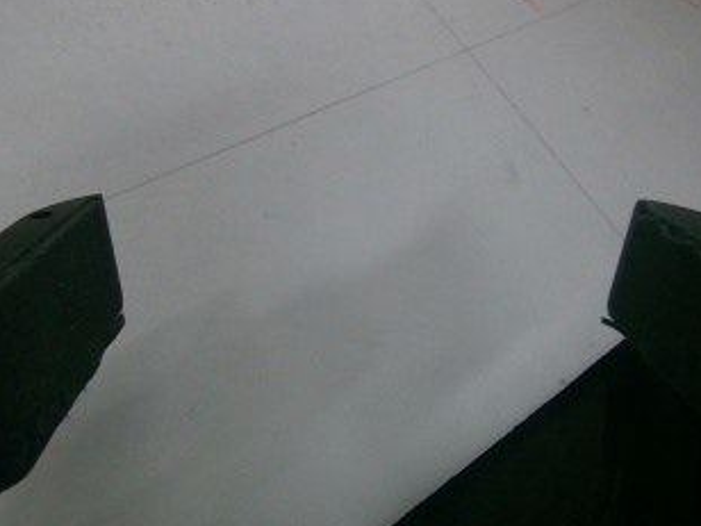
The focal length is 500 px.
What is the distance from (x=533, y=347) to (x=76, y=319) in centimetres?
11.7

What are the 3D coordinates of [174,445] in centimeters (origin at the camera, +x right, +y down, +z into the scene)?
(-4.1, 4.2, 11.2)

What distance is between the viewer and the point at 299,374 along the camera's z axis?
12.5cm

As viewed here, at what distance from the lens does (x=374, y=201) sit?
0.148 meters

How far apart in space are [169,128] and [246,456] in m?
0.094

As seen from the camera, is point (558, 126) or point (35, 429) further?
point (558, 126)

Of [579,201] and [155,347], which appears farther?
[579,201]

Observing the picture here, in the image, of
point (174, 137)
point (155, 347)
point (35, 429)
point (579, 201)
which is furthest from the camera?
point (579, 201)

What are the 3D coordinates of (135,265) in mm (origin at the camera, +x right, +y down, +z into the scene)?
(-56, 1, 126)

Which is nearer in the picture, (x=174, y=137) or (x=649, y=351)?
(x=649, y=351)

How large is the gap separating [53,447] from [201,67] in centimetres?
11.4

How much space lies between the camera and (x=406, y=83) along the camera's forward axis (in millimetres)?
168

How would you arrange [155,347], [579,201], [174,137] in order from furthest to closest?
[579,201] → [174,137] → [155,347]

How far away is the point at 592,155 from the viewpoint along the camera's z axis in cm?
17.4

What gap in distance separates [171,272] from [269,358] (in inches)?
1.35

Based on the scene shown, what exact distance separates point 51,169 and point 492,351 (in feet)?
0.429

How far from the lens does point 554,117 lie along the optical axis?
0.177 m

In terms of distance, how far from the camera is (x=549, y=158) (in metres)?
0.169

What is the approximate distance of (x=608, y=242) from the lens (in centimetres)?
16.1

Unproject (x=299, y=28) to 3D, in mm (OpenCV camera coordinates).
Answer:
(-18, -80, 168)

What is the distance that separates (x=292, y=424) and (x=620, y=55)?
0.187 metres

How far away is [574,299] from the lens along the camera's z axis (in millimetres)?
150

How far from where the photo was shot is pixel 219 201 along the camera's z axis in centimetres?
13.8
